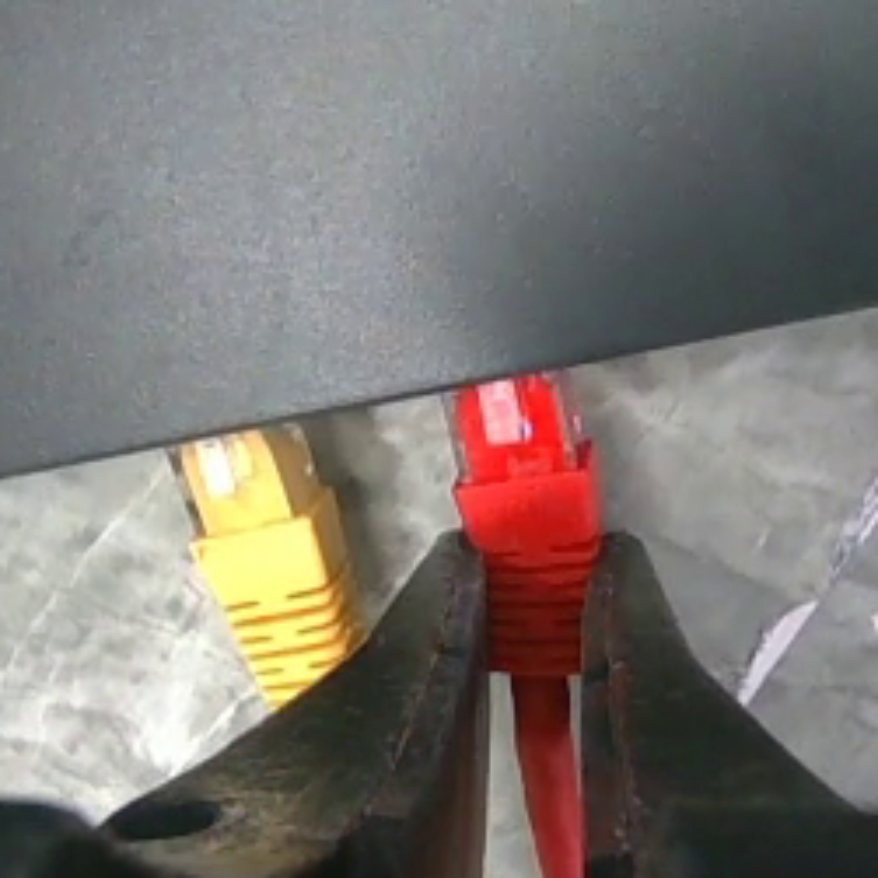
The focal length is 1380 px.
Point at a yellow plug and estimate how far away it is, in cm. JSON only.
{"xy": [271, 536], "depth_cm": 13.9}
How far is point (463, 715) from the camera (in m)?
0.09
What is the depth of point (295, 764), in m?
0.08
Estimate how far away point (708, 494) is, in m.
0.15
